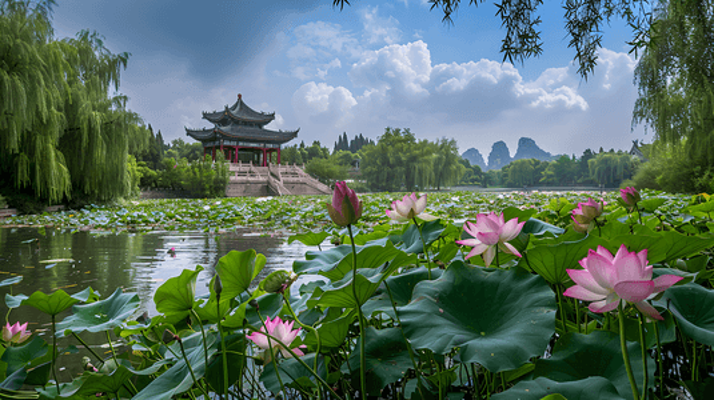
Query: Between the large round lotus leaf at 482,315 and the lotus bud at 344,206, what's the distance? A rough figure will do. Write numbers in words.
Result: Forty-eight centimetres
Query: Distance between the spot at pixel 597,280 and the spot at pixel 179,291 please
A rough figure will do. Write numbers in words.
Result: One hundred twelve centimetres
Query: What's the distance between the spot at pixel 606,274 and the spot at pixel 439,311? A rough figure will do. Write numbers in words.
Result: Forty-three centimetres
